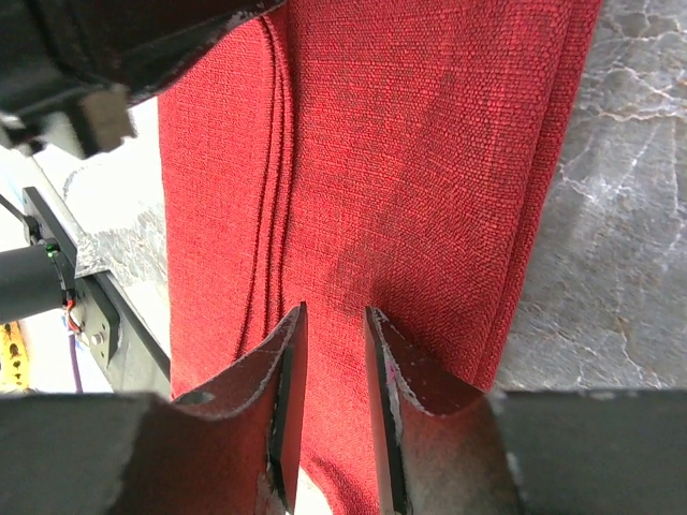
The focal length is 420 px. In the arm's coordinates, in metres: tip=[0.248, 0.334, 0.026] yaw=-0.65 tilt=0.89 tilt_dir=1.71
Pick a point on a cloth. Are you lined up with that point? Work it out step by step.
Cloth: pixel (361, 149)
Spot straight below the gripper: (357, 306)
Offset right in the image ≈ 0.001 m
Offset up in the image ≈ 0.057 m
Image right, in the arm's axes = (cos(yaw), sin(yaw)) = (cos(-0.65), sin(-0.65)) = (0.796, -0.605)
Image up, in the arm's axes = (-sin(yaw), cos(yaw)) = (0.605, 0.796)
Move = offset right × image right + offset up × image up = 0.001 × (0.796, -0.605) + 0.057 × (0.605, 0.796) = (0.035, 0.045) m
Goal = tip + move = (0.248, 0.334) + (0.035, 0.045) = (0.283, 0.379) m
Distance to move = √(0.035² + 0.045²) = 0.057 m
Lined up (within 0.02 m)? 0.057 ≥ 0.02, so no
